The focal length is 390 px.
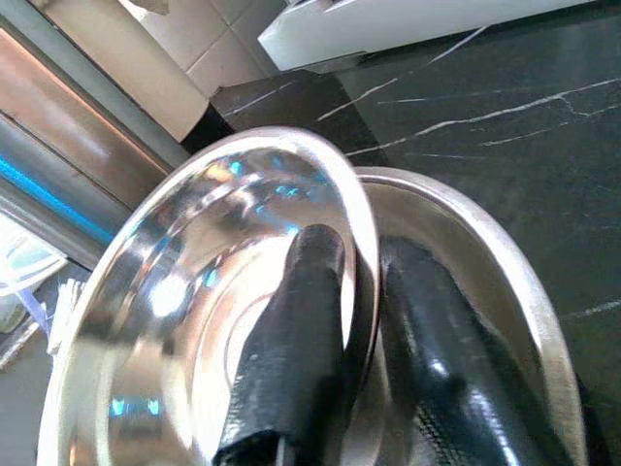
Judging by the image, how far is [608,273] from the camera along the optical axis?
0.382 feet

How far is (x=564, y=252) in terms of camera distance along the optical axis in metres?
0.129

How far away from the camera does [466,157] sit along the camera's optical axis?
0.612 ft

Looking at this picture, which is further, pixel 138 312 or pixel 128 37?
pixel 128 37

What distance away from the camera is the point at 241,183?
6.19 inches

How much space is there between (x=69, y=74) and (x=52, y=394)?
0.604 feet

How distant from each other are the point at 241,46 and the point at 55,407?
52.1cm

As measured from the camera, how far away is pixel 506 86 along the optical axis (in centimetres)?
20.4

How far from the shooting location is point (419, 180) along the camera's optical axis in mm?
134

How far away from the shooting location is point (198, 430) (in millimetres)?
144

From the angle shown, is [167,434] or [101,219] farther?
[101,219]

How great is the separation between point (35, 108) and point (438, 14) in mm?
278

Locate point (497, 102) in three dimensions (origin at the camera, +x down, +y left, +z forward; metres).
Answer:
(-0.065, -0.097, 0.200)

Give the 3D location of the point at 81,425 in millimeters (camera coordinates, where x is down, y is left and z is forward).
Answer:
(73, 84, 142)

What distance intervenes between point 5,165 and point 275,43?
0.328m

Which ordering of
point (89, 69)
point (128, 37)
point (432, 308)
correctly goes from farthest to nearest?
point (128, 37) > point (89, 69) > point (432, 308)

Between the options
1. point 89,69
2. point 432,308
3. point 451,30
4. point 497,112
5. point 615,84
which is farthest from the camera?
point 451,30

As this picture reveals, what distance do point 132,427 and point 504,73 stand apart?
24.5 cm

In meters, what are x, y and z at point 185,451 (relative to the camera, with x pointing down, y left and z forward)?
(0.081, 0.045, 0.140)

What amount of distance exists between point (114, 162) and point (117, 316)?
127mm

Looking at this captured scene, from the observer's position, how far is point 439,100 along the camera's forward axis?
23.2cm

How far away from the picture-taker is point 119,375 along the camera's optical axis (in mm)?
158
